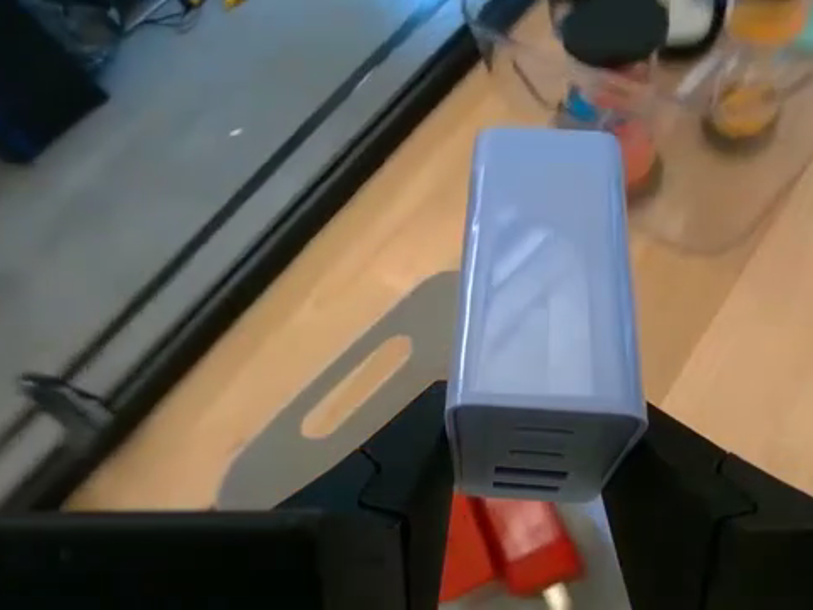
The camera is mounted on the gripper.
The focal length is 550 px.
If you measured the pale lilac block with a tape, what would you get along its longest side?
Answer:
69 mm
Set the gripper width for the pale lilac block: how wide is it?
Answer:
26 mm
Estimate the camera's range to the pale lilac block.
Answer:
82 mm
